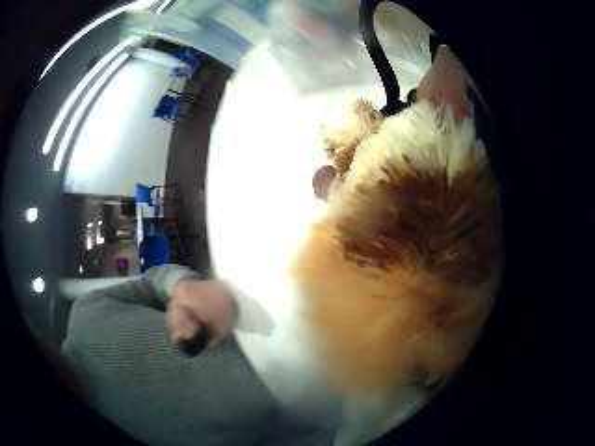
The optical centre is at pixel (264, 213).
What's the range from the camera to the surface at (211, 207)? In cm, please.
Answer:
About 20.9 cm.
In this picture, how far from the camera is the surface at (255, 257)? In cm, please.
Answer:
About 14.7 cm.
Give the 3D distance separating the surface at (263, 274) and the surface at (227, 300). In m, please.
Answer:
About 0.076 m.
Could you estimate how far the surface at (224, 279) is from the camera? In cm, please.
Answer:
About 18.5 cm.
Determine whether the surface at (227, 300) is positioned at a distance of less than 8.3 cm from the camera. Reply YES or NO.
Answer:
NO.
